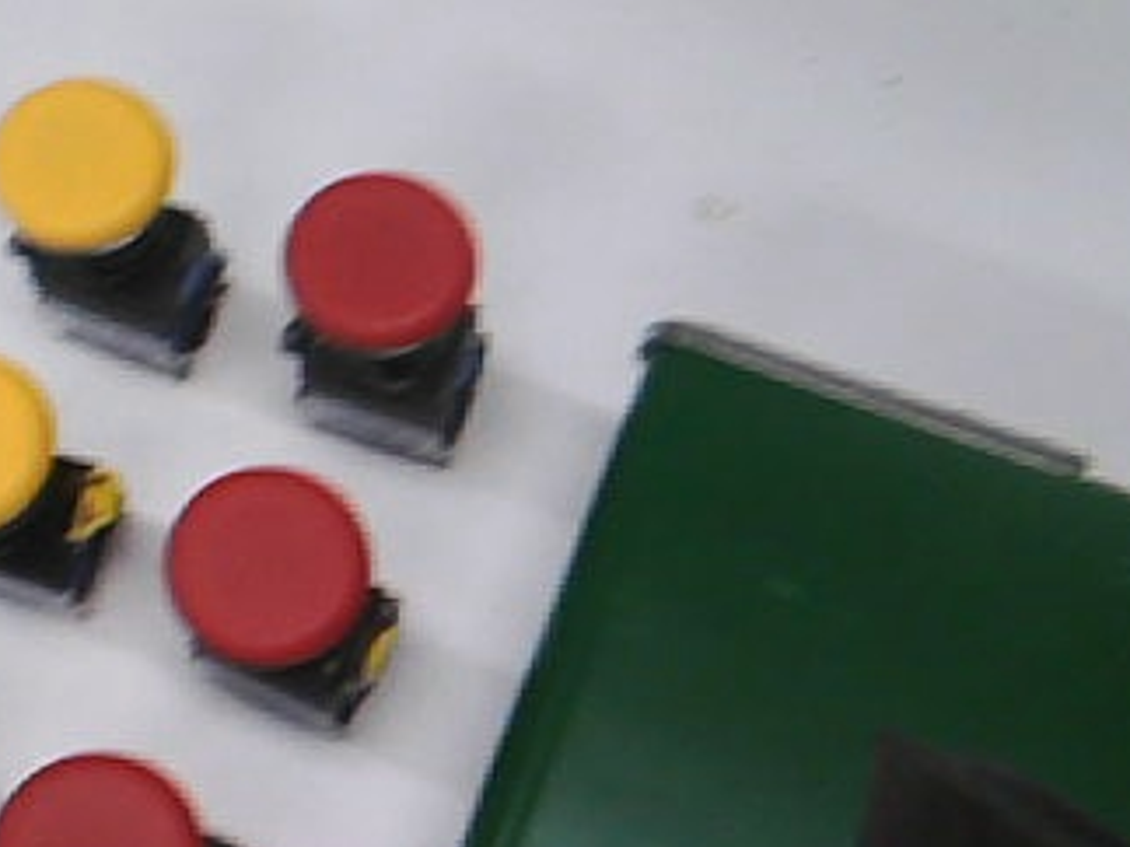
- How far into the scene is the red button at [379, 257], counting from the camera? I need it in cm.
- 32.7 cm
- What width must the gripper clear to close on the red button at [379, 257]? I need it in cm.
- 3.6 cm
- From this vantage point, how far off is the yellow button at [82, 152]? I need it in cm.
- 33.9 cm
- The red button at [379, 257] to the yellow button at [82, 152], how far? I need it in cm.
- 6.4 cm
